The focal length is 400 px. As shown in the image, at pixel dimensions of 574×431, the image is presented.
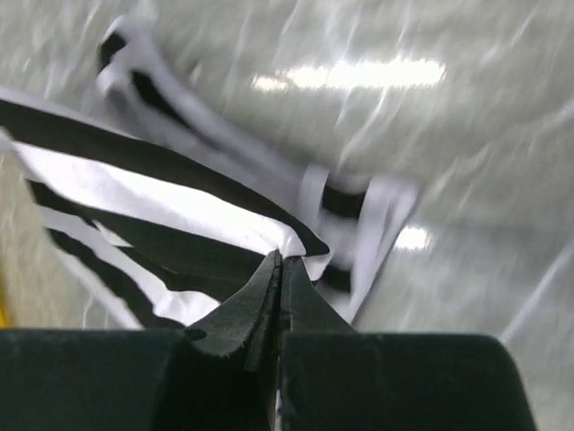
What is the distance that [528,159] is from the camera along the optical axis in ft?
0.524

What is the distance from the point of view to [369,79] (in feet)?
0.605

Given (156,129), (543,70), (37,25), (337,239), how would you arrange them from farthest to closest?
(37,25) → (156,129) → (337,239) → (543,70)

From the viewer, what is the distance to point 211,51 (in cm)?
22.5

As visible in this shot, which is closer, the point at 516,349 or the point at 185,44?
the point at 516,349

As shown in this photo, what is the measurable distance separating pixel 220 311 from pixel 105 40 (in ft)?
0.799

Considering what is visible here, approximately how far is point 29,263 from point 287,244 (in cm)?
35.9

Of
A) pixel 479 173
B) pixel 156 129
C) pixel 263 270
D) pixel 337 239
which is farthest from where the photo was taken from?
pixel 156 129

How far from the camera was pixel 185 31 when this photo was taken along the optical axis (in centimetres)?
23.0

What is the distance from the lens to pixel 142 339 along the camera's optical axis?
34 mm

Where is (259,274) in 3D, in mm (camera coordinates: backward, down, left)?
(-117, 17, 8)

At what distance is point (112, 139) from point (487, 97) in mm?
166

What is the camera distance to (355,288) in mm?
215

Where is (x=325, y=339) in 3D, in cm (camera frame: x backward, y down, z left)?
(-3.4, 1.0, -0.3)

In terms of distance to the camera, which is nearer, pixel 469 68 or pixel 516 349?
pixel 469 68

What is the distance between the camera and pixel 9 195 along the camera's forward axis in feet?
1.264

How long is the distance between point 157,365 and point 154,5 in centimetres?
25.5

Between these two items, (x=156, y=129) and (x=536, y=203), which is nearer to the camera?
(x=536, y=203)

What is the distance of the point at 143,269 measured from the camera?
0.266m

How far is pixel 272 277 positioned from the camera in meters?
0.114

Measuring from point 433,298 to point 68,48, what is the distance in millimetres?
295

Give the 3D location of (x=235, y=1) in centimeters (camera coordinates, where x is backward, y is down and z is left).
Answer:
(-20.9, -11.3, 2.7)

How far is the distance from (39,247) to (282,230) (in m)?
0.324
